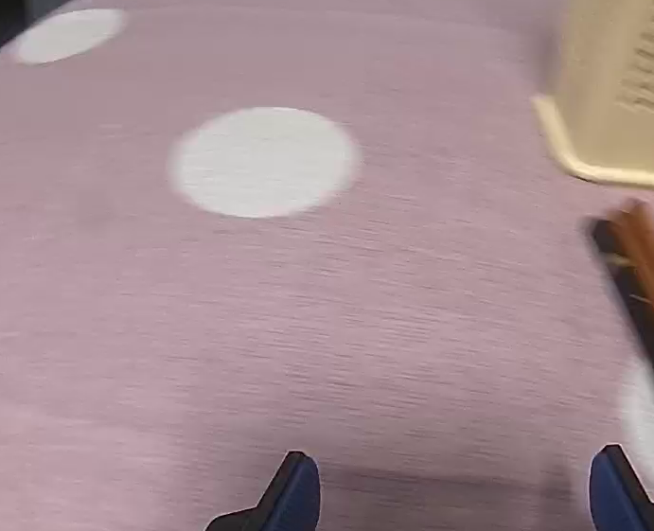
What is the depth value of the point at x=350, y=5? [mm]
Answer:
325 millimetres
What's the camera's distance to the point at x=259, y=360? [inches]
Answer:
6.4 inches
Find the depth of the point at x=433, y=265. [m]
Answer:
0.185 metres
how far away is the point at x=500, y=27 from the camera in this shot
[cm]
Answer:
31.1 centimetres
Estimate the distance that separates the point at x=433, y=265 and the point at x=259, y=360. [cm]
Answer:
6.4 centimetres
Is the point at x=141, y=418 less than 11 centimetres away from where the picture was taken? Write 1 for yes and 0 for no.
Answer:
0
